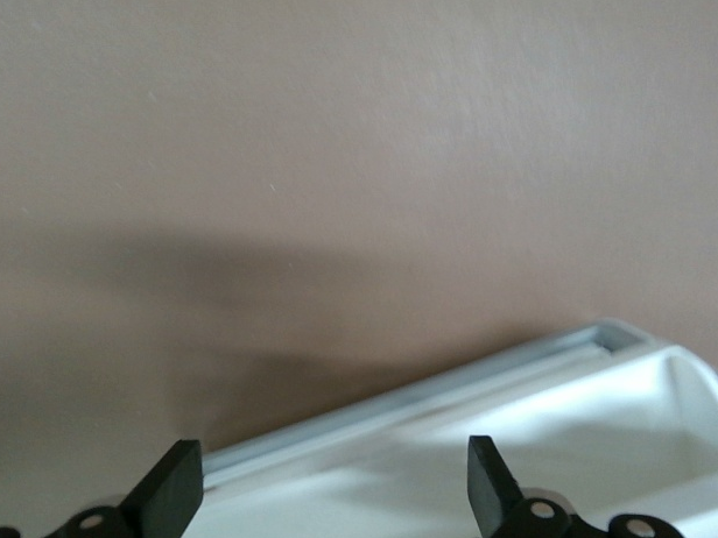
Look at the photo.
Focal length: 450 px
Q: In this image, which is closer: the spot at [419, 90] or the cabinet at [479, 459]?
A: the cabinet at [479, 459]
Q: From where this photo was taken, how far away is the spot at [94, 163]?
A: ~25.0 centimetres
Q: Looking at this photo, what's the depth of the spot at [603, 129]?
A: ~24.9 centimetres
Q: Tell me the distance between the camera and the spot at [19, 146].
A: ~24.8 centimetres
